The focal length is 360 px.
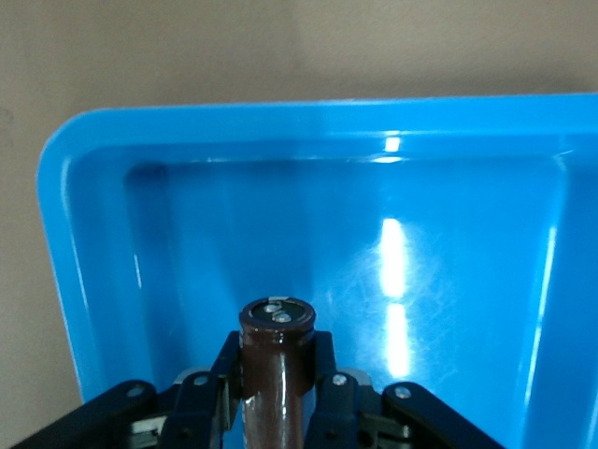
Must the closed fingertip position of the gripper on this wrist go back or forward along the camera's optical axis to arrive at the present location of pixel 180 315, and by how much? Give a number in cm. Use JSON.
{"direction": "forward", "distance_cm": 3.4}

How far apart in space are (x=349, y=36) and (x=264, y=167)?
0.070 meters

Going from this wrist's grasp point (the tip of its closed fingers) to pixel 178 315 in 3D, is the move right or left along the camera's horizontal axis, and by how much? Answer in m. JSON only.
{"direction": "left", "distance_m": 0.057}

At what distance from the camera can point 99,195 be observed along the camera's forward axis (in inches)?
6.53

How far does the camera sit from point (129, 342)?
19.3 cm

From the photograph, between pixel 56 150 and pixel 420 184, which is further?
pixel 420 184

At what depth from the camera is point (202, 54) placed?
16.5 cm

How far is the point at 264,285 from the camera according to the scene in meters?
0.191

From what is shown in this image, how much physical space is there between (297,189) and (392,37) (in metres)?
0.080

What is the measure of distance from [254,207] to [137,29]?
0.096 m

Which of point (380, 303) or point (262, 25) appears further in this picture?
point (380, 303)

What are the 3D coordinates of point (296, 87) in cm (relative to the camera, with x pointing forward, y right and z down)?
(16.6, -0.2, -6.5)

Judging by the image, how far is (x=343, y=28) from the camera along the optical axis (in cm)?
15.9

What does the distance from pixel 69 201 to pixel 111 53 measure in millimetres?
71

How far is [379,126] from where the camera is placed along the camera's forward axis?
0.449 ft

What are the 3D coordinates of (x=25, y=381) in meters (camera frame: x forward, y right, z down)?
(0.218, -0.168, 0.093)

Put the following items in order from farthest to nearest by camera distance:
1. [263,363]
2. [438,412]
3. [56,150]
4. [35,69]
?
[35,69] → [56,150] → [263,363] → [438,412]

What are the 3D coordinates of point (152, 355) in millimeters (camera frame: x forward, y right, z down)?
(200, -83, 71)

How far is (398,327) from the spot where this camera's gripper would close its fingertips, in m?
0.070

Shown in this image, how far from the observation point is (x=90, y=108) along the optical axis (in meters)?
0.174

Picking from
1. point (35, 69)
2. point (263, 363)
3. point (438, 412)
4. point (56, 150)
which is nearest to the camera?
point (438, 412)

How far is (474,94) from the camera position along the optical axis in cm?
16.3

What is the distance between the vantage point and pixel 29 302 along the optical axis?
0.669 ft

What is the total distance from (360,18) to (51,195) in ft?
0.503

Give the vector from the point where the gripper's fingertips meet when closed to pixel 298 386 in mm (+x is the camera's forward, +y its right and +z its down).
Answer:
(-35, 9, -6)

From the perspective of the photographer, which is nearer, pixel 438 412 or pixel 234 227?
pixel 438 412

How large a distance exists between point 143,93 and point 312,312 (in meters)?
0.129
